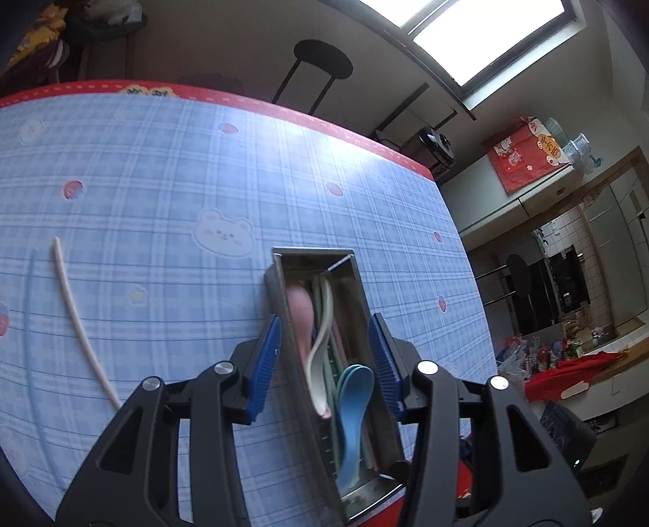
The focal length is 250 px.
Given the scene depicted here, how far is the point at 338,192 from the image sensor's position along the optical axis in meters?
0.371

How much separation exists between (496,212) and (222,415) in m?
1.901

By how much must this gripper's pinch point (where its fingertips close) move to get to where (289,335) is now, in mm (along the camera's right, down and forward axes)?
(-29, 27, 69)

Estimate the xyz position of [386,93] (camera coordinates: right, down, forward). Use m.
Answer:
(0.333, -0.899, 1.105)

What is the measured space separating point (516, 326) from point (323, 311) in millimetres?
3749

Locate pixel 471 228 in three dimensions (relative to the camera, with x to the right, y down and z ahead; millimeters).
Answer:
(1087, -238, 1614)

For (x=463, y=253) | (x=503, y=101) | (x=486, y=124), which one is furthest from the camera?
(x=486, y=124)

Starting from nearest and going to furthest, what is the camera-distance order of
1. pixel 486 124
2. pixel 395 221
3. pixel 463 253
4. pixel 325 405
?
pixel 325 405 < pixel 395 221 < pixel 463 253 < pixel 486 124

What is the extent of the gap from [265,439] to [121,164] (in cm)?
32.0

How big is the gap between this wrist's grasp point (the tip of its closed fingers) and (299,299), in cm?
11.3

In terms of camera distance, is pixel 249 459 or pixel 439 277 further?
pixel 439 277

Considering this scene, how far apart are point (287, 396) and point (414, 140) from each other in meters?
1.359

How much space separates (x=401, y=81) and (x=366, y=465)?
1480 millimetres

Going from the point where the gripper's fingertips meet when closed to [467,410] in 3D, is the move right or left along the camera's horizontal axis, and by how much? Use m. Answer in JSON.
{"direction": "right", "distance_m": 0.047}

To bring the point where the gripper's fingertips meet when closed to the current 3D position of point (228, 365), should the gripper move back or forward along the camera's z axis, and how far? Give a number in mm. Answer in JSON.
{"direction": "back", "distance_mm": 55}

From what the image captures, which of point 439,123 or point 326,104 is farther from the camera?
point 439,123

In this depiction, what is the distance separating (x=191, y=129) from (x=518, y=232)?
7.969 feet

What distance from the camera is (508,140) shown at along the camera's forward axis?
51.10 inches

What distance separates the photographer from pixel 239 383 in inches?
2.83

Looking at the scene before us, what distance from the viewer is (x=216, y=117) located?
295 millimetres

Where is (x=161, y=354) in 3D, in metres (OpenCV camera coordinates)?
(-0.135, 0.078, 0.164)

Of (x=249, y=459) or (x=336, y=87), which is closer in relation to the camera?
(x=249, y=459)

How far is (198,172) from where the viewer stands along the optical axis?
250 mm

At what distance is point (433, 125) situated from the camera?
1358 mm

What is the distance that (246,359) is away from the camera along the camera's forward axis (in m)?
0.083

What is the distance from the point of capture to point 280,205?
29.8 centimetres

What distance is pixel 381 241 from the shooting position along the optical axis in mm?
381
